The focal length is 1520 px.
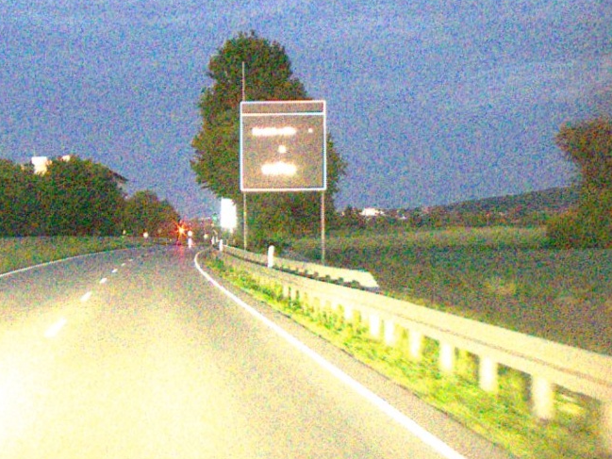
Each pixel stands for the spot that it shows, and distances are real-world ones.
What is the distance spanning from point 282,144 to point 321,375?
160 ft

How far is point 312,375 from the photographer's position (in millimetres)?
16432

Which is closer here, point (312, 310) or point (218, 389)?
point (218, 389)

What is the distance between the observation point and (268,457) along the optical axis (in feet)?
33.9

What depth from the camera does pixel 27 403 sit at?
13.3 meters

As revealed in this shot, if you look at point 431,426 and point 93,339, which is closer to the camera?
point 431,426

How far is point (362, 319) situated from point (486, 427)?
37.7 ft

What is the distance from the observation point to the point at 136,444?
36.3 ft

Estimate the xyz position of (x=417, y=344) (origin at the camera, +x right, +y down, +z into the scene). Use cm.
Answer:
(135, 134, 1879)

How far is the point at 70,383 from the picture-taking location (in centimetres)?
1532

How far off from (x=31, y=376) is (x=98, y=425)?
404 centimetres

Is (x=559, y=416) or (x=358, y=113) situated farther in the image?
(x=358, y=113)

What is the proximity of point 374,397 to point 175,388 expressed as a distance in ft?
6.48

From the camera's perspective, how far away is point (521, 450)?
36.5 ft

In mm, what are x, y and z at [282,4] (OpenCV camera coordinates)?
(-1014, -9143, 64891)

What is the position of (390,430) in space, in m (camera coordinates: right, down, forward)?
(0.66, 1.50, 11.97)

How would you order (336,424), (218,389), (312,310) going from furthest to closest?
(312,310), (218,389), (336,424)

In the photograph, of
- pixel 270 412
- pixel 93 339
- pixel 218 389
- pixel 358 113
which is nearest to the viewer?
pixel 270 412

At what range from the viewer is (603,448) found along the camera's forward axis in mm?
10817

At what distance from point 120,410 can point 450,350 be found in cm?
500

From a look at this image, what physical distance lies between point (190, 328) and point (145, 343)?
12.5ft

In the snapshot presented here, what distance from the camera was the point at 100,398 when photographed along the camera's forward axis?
14015mm

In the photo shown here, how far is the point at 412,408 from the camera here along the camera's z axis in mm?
13563
